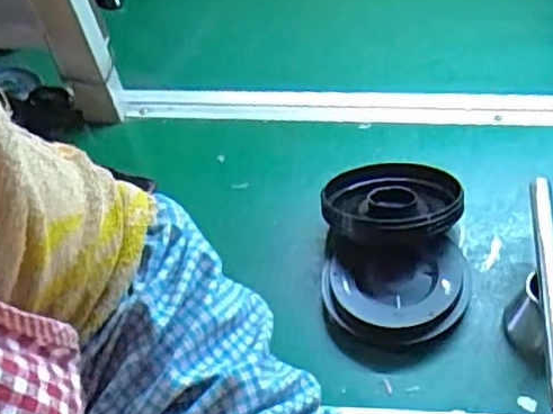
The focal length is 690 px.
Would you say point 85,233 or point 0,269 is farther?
point 85,233

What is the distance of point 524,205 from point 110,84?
1.459ft

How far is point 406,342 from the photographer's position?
1.727 ft

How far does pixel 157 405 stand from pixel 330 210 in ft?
1.00

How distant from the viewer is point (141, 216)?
0.35m

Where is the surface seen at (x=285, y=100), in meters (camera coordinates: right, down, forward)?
(0.011, -0.116, 0.761)

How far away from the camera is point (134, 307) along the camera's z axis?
330 millimetres

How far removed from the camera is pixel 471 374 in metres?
0.52

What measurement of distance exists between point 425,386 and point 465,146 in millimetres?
268

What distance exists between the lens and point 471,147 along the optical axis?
678 mm

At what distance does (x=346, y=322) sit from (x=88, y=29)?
1.242 feet

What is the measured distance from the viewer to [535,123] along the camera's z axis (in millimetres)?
698

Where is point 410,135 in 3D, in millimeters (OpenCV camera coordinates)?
(138, -74, 701)

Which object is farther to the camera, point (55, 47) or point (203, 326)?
point (55, 47)

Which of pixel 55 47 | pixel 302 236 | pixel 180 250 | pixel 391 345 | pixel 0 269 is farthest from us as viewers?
pixel 55 47

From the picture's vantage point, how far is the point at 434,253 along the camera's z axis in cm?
56.2

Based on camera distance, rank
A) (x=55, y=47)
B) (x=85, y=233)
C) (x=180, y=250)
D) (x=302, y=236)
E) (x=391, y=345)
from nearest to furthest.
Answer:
1. (x=85, y=233)
2. (x=180, y=250)
3. (x=391, y=345)
4. (x=302, y=236)
5. (x=55, y=47)

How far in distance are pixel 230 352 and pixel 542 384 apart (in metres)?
0.28

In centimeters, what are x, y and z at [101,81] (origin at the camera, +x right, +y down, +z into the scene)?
(-17.4, -12.7, 73.7)

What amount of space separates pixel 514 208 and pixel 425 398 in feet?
0.67

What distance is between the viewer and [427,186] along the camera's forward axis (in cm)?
62.9

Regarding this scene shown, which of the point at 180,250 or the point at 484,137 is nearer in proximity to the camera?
the point at 180,250

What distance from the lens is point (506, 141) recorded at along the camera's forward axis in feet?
2.23
